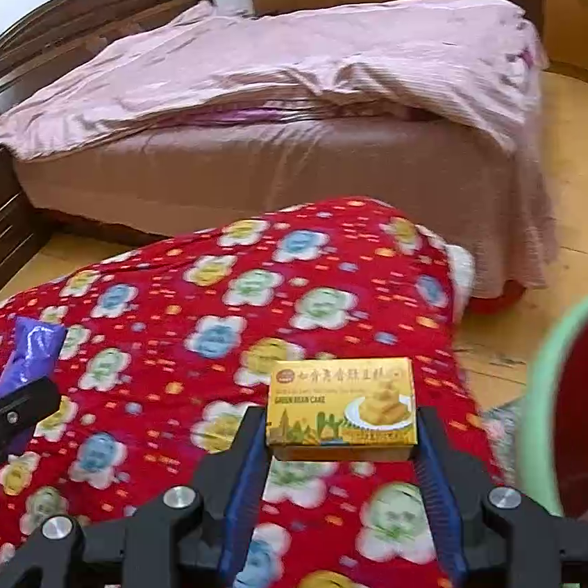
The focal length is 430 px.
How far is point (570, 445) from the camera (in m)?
0.320
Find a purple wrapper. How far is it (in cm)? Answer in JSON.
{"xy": [32, 349], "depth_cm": 17.8}
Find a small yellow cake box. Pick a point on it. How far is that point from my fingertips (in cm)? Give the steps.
Where the fingertips would meet: at (342, 428), depth ≈ 12.9 cm
Small yellow cake box: at (343, 408), depth ≈ 11.4 cm
Ahead = object depth − fingertip depth = 11.4 − 12.9 = -1.5 cm
Right of the fingertips ≈ 0.0 cm
Down from the fingertips ≈ -1.0 cm
Distance = √(ahead² + right² + down²) = √((-1.5)² + 0.0² + (-1.0)²) = 1.8 cm
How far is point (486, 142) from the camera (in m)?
0.668
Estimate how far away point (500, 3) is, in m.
1.427
